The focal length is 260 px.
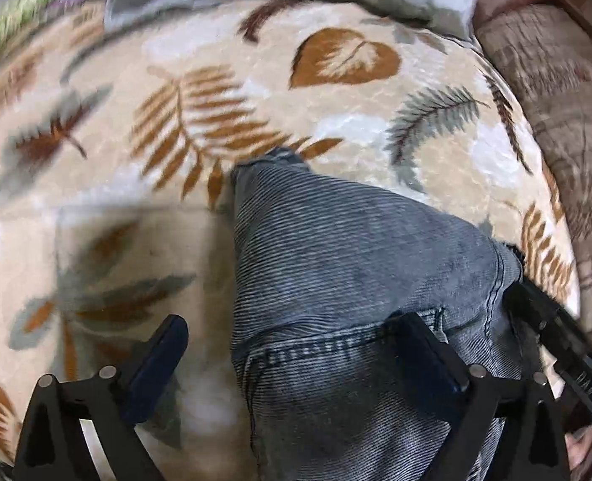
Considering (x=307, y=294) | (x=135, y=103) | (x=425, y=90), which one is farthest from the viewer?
(x=425, y=90)

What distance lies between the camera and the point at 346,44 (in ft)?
0.756

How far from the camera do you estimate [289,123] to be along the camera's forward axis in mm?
181

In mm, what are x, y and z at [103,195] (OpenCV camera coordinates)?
(-129, -31, 136)

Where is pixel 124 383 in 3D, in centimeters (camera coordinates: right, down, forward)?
(-5.3, 4.5, 5.8)

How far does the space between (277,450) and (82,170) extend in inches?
8.47

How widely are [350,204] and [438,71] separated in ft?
1.006

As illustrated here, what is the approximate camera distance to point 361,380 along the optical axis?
0.298 feet

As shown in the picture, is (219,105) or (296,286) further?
(219,105)

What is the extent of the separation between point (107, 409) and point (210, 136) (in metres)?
0.170

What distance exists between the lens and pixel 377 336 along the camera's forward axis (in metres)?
0.099

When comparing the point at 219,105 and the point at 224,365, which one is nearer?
the point at 224,365

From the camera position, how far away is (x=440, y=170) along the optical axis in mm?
194

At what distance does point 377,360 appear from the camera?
3.73 inches

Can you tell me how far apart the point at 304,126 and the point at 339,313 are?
0.143m

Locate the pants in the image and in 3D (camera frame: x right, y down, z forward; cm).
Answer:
(366, 287), at (2.9, 1.9, 10.0)

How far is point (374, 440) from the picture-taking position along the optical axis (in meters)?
0.075

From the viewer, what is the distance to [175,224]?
0.141 m
